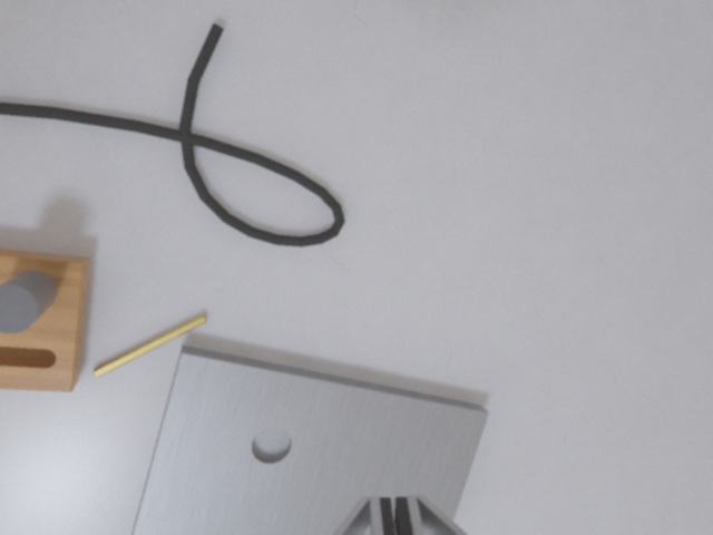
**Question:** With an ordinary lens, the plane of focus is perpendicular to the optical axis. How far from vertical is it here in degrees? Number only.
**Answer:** 72

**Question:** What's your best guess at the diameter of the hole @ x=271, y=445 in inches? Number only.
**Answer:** 0.8

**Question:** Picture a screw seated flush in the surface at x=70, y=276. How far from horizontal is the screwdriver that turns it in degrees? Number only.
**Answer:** 90

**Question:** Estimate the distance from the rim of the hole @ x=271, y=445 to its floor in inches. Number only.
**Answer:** 0.2

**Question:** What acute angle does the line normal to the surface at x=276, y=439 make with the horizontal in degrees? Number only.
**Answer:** 90

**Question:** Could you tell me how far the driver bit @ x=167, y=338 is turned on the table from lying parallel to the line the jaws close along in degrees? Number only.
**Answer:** 24

